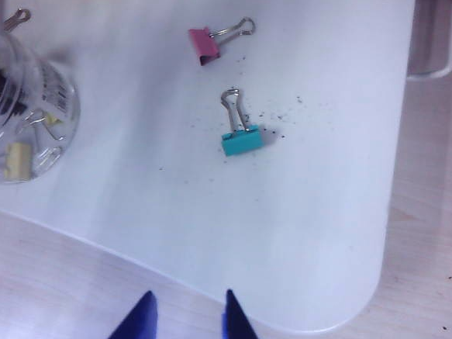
Is it a move to the right to line the TCP up with the teal clip near x=239, y=141?
yes
pointing line of jaws within 1 cm of the pink clip near x=202, y=38
no
